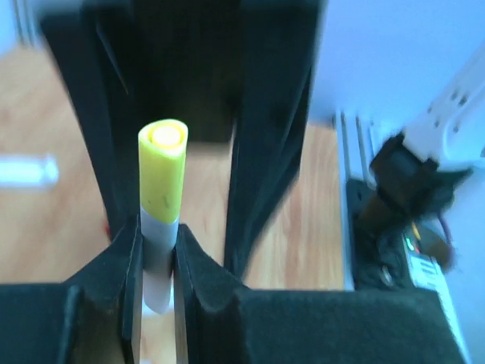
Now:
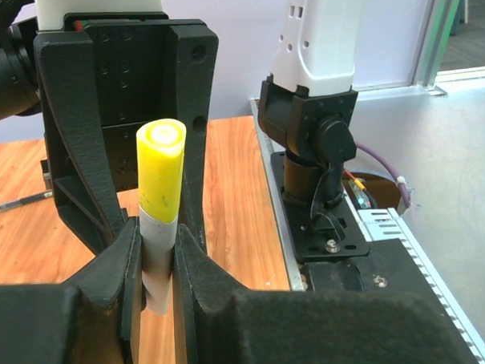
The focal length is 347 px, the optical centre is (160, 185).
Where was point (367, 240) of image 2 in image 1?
[413, 283]
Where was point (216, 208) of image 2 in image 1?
[294, 210]
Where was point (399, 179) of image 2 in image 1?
[452, 243]
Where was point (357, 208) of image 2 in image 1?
[410, 253]
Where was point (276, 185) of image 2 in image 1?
[348, 208]
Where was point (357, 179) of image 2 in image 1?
[416, 229]
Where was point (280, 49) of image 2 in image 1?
[425, 120]
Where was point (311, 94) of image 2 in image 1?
[439, 169]
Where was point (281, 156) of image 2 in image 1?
[358, 184]
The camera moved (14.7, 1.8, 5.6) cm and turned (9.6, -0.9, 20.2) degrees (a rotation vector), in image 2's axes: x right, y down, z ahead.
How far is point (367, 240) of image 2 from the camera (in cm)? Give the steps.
Match in image 1: (413, 283)
Lens distortion: small
With the camera's turn undone = (413, 283) rotated by (-9.6, 0.9, -20.2) degrees = (462, 247)
Parallax in x = 462 - 367 = 95 px
Pixels from centre = 462 - 160 = 302 px
Depth = (focal length * move right - pixels from centre * move ahead) / parallax = (347 * 14.7 - 302 * 5.6) / 95 = (5100.9 - 1691.2) / 95 = 3409.7 / 95 = 35.9 cm
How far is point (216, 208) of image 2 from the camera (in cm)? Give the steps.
Match in image 1: (294, 210)
Lens distortion: small
With the camera's turn undone = (294, 210) rotated by (-9.6, 0.9, -20.2) degrees = (313, 218)
Parallax in x = 313 - 216 = 97 px
Pixels from centre = 313 - 160 = 153 px
Depth = (focal length * move right - pixels from centre * move ahead) / parallax = (347 * 14.7 - 153 * 5.6) / 97 = (5100.9 - 856.8) / 97 = 4244.1 / 97 = 43.8 cm
